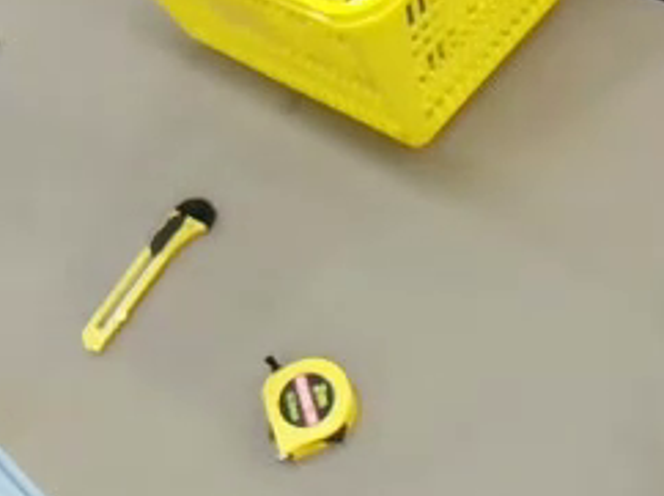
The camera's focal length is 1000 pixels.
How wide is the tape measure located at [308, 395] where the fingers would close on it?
Approx. 6.3 cm
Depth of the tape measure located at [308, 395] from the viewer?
Approx. 64.7 cm
